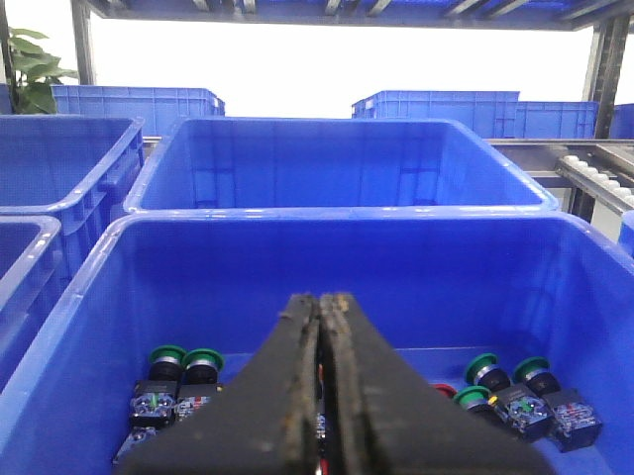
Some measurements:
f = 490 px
quick check: the spot at <261, 237> or the spot at <80, 41> closer to cam?
1: the spot at <80, 41>
2: the spot at <261, 237>
2
From where this photo was taken, how far away is the spot at <45, 367>?
1: 274 millimetres
2: 143 millimetres
1
Is the separation between the spot at <405, 432> and the camera under 30 millimetres?
1: No
2: Yes
1
In the actual world, the spot at <261, 237> is how far from the spot at <45, 367>?
1: 296 millimetres
2: 204 millimetres
2
